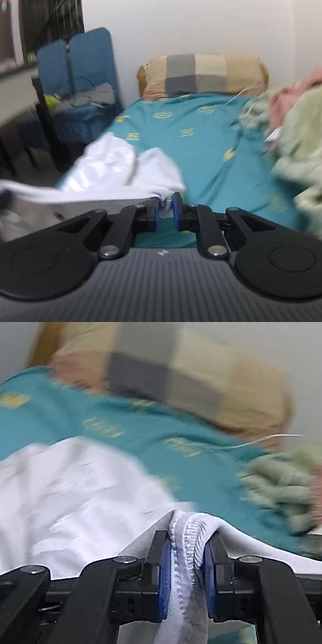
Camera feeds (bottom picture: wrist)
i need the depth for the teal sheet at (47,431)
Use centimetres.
71.8 cm.
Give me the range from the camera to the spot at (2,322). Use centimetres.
125.0 cm.
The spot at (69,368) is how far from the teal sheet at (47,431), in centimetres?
37.2 cm.
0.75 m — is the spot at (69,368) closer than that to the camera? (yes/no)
No.
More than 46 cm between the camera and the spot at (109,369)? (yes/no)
Yes.
